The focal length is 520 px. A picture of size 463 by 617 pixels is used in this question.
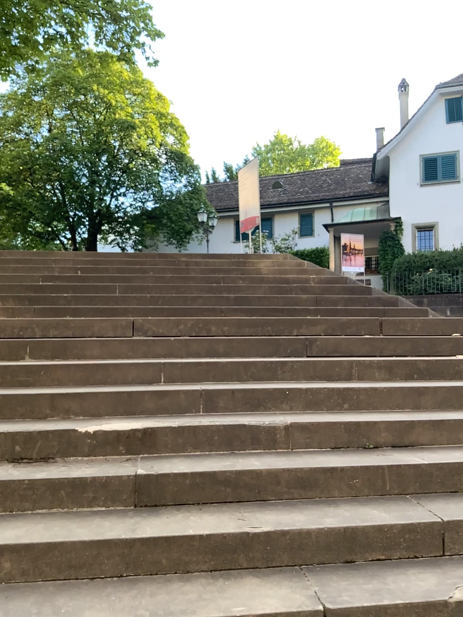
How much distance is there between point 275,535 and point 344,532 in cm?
28

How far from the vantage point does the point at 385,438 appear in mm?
2715

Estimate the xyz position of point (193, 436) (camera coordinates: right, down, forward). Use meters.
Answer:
(-0.20, 0.71, 2.74)

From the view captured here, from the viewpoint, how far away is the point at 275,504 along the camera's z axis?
2.27 meters

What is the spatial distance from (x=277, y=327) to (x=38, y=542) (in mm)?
2382

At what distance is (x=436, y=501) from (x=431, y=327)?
6.48 feet

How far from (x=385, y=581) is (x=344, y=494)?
48 cm

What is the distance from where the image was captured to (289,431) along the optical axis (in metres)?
2.78

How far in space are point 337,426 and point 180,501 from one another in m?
1.00

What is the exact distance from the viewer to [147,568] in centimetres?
195

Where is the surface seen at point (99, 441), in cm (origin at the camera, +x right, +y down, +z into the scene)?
(-67, 71, 264)

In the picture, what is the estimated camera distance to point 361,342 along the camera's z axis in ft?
12.3

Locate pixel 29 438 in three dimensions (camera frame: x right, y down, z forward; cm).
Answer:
(-102, 69, 262)

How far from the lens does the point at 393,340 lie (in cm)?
380

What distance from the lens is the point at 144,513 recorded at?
2.13m

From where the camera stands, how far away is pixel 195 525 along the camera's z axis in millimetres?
2002

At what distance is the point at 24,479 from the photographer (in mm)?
2311
